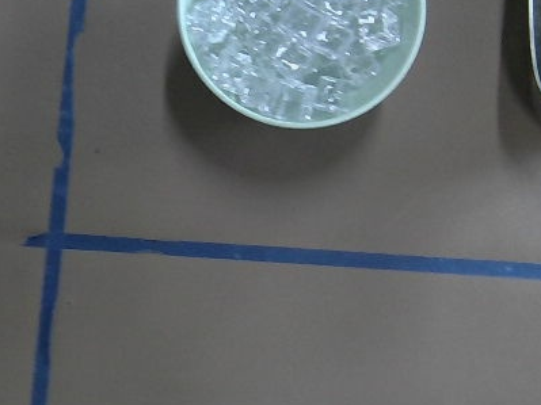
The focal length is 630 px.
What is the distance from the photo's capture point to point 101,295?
379 millimetres

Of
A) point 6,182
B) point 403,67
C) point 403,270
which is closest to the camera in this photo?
point 403,67

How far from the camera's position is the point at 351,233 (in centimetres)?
39.8

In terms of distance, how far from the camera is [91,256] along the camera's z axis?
0.38 metres

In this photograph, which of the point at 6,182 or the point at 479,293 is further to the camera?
the point at 479,293

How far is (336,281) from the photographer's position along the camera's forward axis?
39.6 centimetres

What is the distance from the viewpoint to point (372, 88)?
35.2 cm

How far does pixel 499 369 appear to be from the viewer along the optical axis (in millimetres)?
405

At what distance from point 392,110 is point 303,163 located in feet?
0.22

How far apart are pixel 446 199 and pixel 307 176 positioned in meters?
0.09

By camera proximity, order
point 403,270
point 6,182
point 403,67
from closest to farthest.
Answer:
point 403,67 → point 6,182 → point 403,270

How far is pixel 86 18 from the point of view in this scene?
1.267ft

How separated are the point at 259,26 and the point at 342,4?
49 mm

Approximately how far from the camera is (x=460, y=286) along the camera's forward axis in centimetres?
40.4

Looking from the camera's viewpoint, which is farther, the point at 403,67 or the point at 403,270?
the point at 403,270

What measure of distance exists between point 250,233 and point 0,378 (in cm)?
17.6

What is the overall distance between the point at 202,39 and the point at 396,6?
112 millimetres

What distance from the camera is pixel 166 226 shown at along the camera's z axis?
0.39m

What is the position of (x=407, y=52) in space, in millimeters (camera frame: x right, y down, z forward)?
(75, -83, 353)

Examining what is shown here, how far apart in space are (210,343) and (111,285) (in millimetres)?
71

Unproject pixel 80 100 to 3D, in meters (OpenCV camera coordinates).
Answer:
(-0.119, -0.064, 0.383)

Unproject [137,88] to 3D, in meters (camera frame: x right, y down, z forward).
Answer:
(-0.083, -0.072, 0.388)
